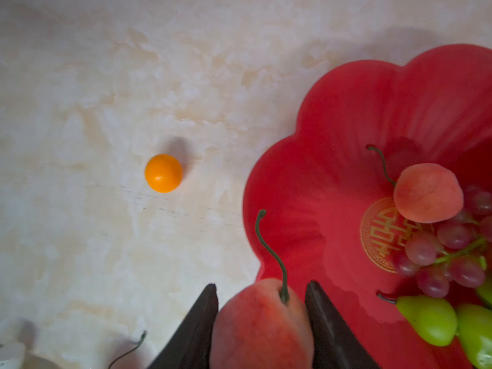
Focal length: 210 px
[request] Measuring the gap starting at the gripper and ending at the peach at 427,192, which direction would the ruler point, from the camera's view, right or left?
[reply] right
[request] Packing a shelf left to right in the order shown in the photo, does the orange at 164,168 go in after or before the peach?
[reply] before
